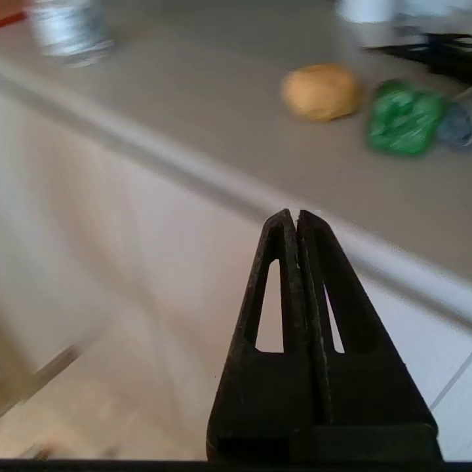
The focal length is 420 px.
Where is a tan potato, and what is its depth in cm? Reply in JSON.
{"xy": [320, 87], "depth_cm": 45.2}
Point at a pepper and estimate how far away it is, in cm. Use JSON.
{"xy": [407, 112], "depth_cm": 40.0}
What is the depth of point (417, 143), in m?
0.413
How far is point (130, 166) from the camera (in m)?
0.486
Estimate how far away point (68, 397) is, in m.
1.470
